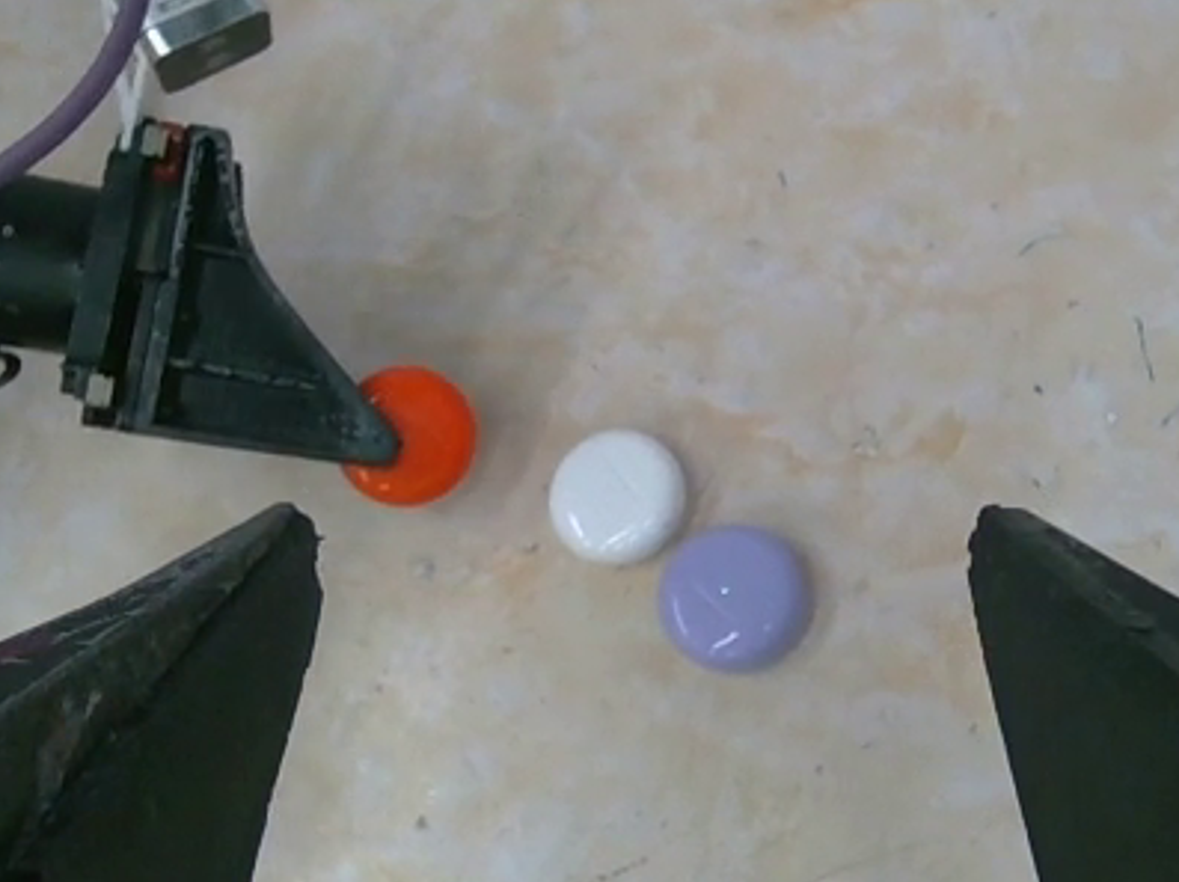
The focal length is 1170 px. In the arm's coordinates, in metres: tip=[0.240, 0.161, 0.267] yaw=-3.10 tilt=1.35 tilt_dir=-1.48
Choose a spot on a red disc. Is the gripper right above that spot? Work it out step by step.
Red disc: pixel (435, 426)
Where the gripper would land: (851, 783)
Gap right in the picture ≈ -0.131 m
Gap up in the picture ≈ 0.116 m
Picture right, in the arm's axes = (cos(yaw), sin(yaw)) = (cos(-3.10), sin(-3.10)) = (-0.999, -0.042)
Picture up, in the arm's axes = (-sin(yaw), cos(yaw)) = (0.042, -0.999)
Move = gap right × picture right + gap up × picture up = -0.131 × (-0.999, -0.042) + 0.116 × (0.042, -0.999) = (0.136, -0.110) m
Target = tip + move = (0.240, 0.161) + (0.136, -0.110) = (0.376, 0.051) m
Distance to move = √(0.136² + (-0.110)²) = 0.175 m
Lined up (within 0.02 m)? 0.175 ≥ 0.02, so no
